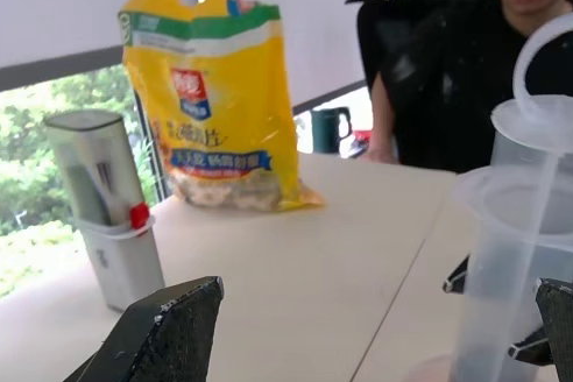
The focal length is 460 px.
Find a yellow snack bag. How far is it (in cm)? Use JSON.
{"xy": [206, 68], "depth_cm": 51.0}
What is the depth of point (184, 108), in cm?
54.5
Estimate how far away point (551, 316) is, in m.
0.097
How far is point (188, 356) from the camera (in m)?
0.080
